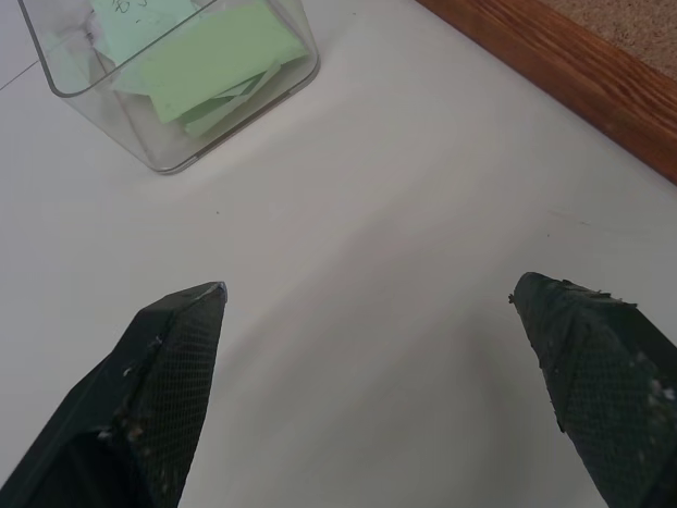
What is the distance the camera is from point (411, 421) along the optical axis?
131mm

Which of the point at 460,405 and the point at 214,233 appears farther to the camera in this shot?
the point at 214,233

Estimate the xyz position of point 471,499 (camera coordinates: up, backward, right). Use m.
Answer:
(-0.064, -0.109, 0.034)

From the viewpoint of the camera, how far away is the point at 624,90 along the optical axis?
149 mm

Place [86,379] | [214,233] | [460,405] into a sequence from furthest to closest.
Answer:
[214,233] > [460,405] > [86,379]

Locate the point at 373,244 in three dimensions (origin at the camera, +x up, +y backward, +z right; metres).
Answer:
(0.004, -0.162, 0.013)

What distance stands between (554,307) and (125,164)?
0.681 ft

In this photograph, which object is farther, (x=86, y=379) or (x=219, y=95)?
(x=219, y=95)

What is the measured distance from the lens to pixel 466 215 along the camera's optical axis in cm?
15.6

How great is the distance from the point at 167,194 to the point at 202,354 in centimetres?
13.6

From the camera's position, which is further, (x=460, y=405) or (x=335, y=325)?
(x=335, y=325)

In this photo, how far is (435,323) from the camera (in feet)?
0.467

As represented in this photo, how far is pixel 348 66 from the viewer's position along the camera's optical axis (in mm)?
202

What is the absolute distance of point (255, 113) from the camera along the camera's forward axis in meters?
0.204

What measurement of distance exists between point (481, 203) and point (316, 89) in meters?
0.098

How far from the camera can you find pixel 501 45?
17.5cm

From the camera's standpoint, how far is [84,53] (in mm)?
228

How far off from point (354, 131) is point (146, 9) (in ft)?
0.499

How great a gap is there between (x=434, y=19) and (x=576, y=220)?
113mm

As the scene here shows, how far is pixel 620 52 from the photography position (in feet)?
0.503

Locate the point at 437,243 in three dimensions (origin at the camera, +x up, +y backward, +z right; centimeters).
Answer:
(0.4, -15.5, 3.6)

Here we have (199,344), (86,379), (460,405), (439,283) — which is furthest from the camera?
(439,283)
